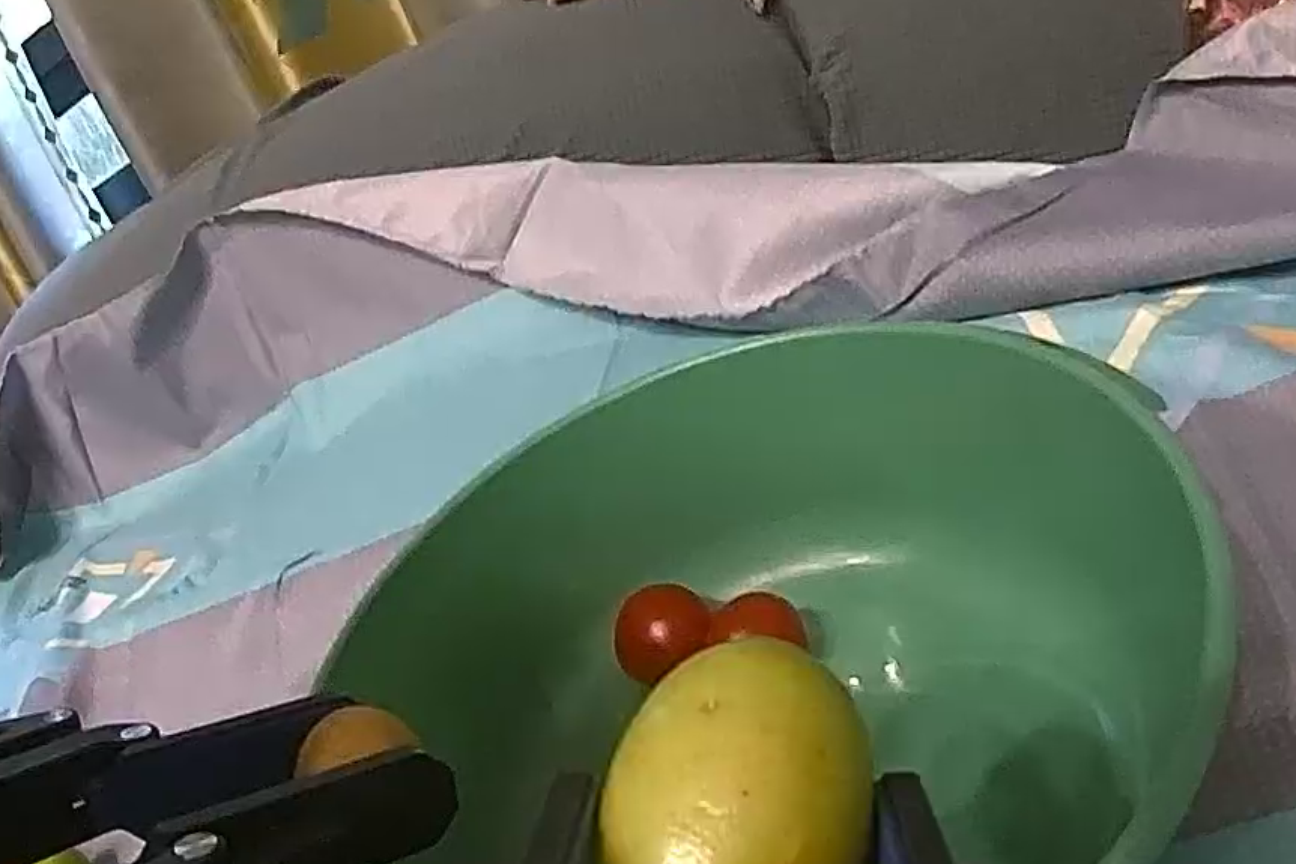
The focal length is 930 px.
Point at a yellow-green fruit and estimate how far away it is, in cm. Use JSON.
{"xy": [735, 810], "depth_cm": 10.0}
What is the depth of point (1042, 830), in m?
0.20
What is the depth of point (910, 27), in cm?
44.3
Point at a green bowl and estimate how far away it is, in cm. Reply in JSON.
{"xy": [994, 540], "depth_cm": 24.2}
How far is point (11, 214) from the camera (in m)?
0.82
